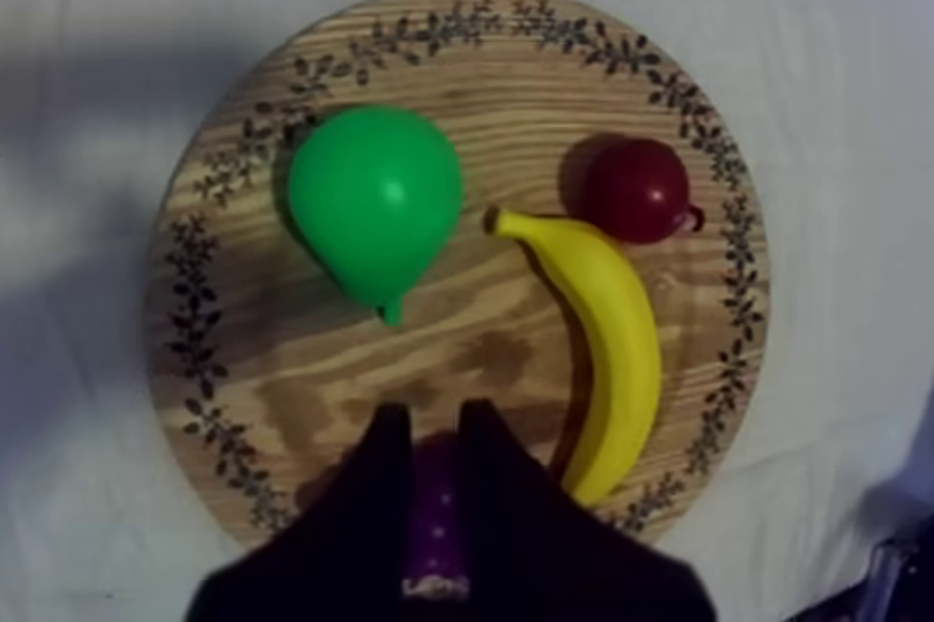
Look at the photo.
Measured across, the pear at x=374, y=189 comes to 7.0 cm.
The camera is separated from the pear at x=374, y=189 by 25.7 cm.
